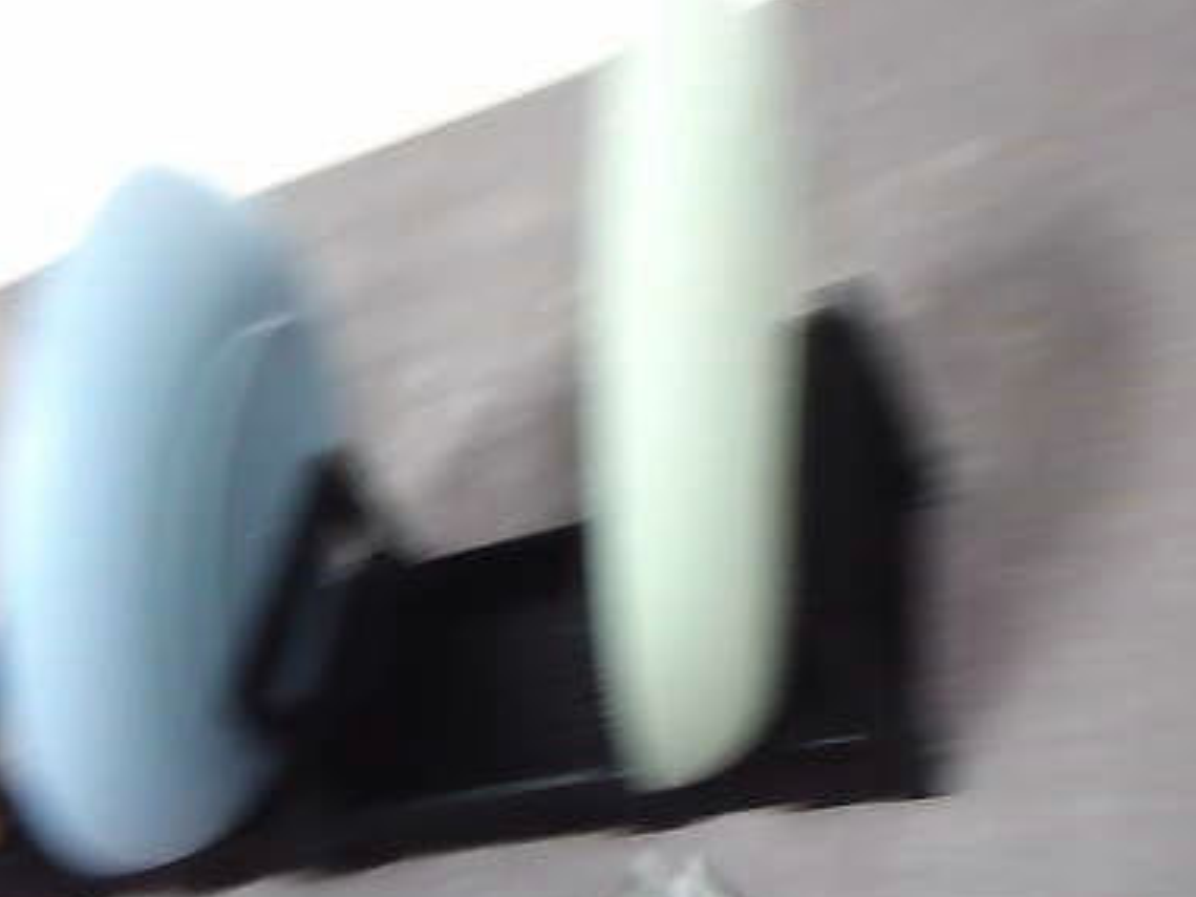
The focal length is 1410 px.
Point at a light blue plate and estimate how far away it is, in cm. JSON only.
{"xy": [162, 432], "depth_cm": 33.1}
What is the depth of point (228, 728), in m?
0.39
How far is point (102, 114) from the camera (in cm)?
79.6
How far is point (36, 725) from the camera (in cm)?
32.4
